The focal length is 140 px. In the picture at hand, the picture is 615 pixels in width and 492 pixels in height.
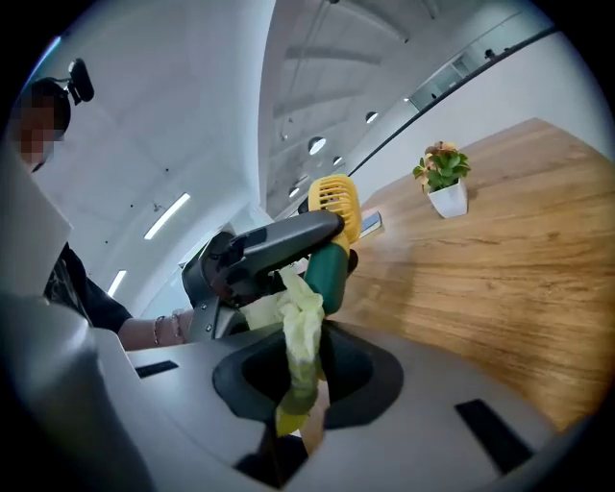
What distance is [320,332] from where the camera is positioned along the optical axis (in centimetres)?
8.7

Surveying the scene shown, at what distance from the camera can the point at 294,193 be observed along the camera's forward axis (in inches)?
220.67

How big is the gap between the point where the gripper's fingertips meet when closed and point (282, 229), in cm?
6.8

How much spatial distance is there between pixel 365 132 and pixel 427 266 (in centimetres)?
637.4

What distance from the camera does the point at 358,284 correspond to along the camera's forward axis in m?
0.304

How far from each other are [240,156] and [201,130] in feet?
3.225

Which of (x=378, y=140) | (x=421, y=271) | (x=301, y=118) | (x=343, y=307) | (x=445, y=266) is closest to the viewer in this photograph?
(x=445, y=266)

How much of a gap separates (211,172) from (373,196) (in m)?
3.770

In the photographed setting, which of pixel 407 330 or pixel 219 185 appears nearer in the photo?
pixel 407 330

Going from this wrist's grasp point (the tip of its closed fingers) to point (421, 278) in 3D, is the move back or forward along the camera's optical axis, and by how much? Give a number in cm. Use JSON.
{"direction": "forward", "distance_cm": 8.7}

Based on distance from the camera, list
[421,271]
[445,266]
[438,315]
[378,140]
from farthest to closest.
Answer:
[378,140]
[421,271]
[445,266]
[438,315]

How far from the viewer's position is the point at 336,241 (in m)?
0.104

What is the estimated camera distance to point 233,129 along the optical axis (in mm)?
1791

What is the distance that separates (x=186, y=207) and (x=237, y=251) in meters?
4.200

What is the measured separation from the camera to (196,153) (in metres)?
2.226

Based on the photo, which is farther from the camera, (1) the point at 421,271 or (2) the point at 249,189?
(2) the point at 249,189

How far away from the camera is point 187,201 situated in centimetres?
281.9

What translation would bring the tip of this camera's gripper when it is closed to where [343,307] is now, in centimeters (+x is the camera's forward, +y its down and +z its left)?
(17.8, 6.9, -7.6)

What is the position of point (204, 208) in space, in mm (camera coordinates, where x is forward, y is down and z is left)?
(3278, -1063, 2810)

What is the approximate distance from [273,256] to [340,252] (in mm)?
48

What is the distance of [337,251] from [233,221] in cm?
432.3

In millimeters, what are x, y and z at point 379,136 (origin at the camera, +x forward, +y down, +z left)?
(4278, -4094, -2527)

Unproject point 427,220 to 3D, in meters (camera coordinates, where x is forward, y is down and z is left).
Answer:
(0.284, -0.065, -0.274)

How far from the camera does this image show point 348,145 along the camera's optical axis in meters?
5.288

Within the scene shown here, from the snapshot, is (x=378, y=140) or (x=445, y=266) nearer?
(x=445, y=266)

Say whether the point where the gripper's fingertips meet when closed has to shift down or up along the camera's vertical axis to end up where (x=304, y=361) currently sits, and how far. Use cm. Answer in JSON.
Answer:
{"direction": "down", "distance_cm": 1.9}

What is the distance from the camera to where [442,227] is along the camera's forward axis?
9.01 inches
